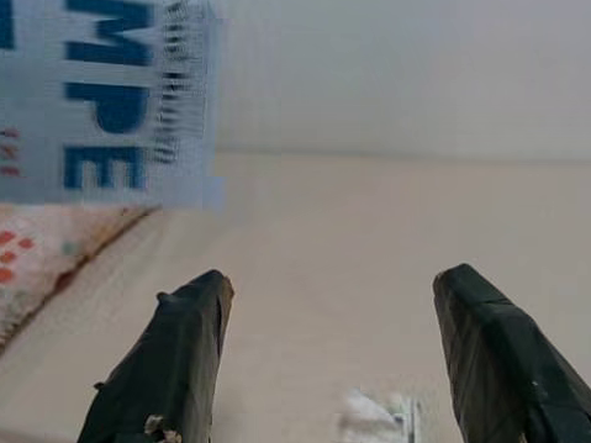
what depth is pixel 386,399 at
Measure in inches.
21.8in
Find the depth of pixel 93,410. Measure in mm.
67mm
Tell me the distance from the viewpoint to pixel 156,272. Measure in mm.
850mm
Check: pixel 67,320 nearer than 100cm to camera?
yes
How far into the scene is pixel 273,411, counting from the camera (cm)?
56.4cm
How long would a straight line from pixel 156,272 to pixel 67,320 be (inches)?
6.2in
